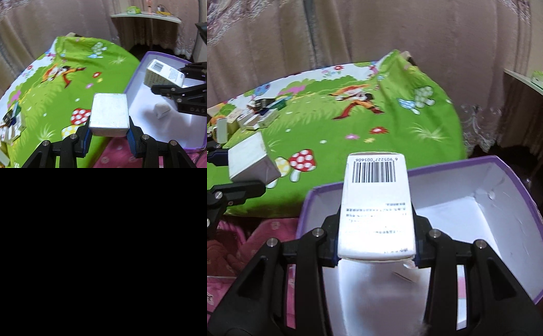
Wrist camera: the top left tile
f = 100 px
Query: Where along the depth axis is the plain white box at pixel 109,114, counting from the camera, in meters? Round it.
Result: Approximately 0.09 meters.
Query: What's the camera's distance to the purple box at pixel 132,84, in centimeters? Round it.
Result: Approximately 27 centimeters.
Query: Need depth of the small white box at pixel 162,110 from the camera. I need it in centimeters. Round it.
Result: Approximately 25 centimeters.
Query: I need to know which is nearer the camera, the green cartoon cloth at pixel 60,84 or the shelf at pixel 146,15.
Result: The green cartoon cloth.
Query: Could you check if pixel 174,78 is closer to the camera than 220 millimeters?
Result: Yes.
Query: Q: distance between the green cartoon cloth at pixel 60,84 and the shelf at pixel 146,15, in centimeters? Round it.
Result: Approximately 90 centimeters.
